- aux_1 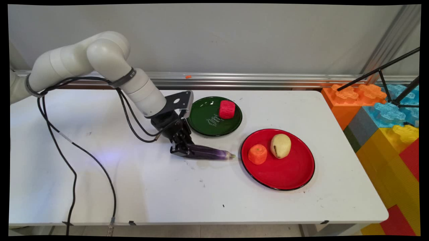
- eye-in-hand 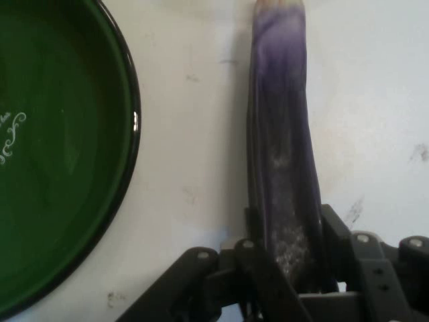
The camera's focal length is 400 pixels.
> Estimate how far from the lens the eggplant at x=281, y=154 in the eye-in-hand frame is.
Around 18cm.
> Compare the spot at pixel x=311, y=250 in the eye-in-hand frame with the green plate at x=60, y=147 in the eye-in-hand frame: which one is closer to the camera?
The spot at pixel x=311, y=250 in the eye-in-hand frame.
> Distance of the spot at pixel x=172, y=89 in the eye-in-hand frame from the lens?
Around 25cm.
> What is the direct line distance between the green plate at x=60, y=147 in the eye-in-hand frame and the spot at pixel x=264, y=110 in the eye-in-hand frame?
Around 12cm.
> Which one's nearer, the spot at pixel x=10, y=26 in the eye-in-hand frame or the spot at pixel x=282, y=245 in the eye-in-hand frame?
The spot at pixel x=282, y=245 in the eye-in-hand frame.
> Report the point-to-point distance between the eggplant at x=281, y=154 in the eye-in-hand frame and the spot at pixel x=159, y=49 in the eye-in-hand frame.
Around 11cm.
